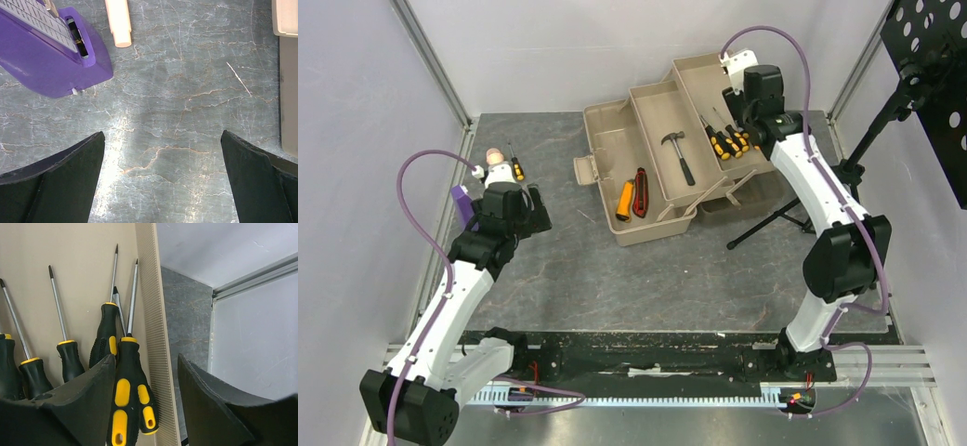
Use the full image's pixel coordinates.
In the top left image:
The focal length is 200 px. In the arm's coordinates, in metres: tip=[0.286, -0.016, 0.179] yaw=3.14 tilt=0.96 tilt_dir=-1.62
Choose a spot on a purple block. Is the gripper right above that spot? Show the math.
Purple block: at (45, 50)
Where the gripper would land: (157, 132)
Gap right in the picture ~ -0.109 m
Gap up in the picture ~ 0.079 m
Picture right, in the arm's axes = (cos(yaw), sin(yaw)) = (cos(3.14), sin(3.14)) = (-1.000, 0.002)
Picture up, in the arm's axes = (-sin(yaw), cos(yaw)) = (-0.002, -1.000)
Move = gap right * picture right + gap up * picture up = -0.109 * (-1.000, 0.002) + 0.079 * (-0.002, -1.000) = (0.109, -0.079) m
New position = tip + move = (0.286, -0.016) + (0.109, -0.079) = (0.395, -0.095) m
Length of the move = sqrt(0.109**2 + (-0.079)**2) = 0.135 m
Lined up (within 0.02 m)? 0.135 >= 0.02, so no
